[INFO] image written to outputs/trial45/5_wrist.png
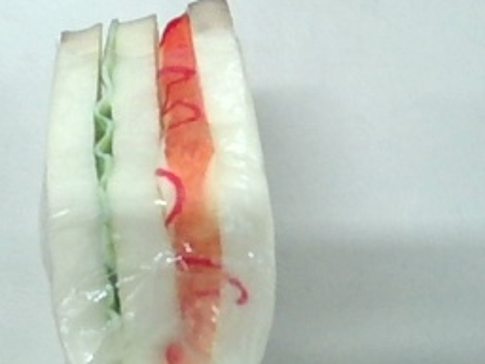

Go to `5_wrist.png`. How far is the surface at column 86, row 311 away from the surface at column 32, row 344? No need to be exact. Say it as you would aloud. seventeen centimetres
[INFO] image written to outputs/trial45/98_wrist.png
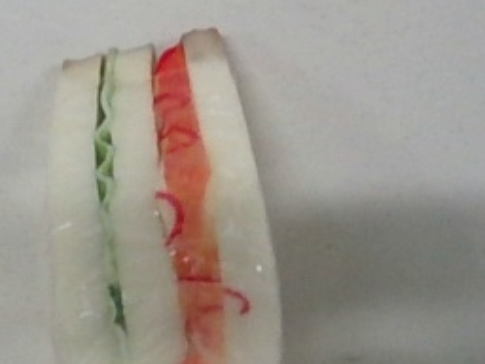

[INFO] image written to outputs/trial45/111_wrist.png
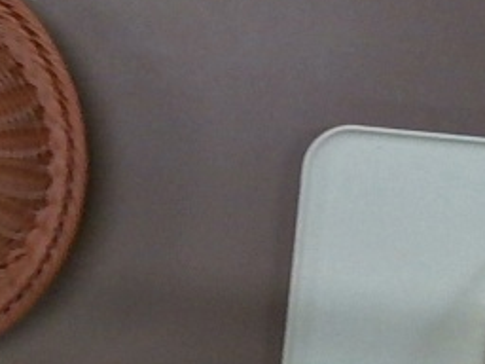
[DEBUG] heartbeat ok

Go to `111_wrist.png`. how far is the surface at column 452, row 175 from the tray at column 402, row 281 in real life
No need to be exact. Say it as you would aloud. eight centimetres
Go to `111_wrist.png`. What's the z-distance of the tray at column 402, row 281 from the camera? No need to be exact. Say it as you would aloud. fifty-four centimetres
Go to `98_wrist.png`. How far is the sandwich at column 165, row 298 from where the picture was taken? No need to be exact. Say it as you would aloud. fifteen centimetres
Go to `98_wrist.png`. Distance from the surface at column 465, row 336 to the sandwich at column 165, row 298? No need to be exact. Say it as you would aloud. twelve centimetres
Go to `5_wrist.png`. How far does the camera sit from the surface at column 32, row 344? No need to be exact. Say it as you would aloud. thirty centimetres
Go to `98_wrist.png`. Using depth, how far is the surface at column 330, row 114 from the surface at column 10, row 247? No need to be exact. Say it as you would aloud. ten centimetres
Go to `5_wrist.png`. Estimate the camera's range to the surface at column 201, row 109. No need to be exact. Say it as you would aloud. seventeen centimetres
